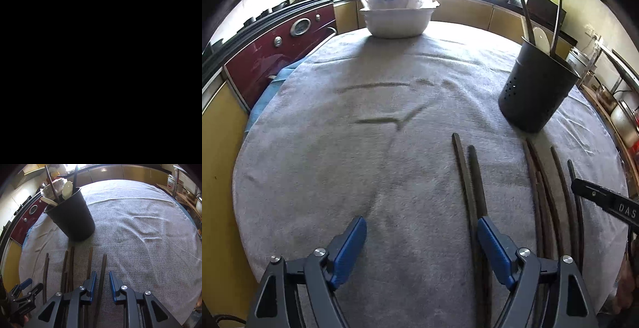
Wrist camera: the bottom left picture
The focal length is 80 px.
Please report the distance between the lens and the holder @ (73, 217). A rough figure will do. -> about 11 cm
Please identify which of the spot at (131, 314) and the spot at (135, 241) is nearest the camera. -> the spot at (131, 314)
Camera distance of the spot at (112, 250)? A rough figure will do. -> about 15 cm
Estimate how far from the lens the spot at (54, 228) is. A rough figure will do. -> about 23 cm
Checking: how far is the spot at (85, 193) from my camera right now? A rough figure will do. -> about 32 cm
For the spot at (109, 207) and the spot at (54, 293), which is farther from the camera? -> the spot at (109, 207)
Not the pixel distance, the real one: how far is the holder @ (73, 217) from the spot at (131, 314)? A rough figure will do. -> about 15 cm
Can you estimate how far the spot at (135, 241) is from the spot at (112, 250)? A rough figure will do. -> about 5 cm
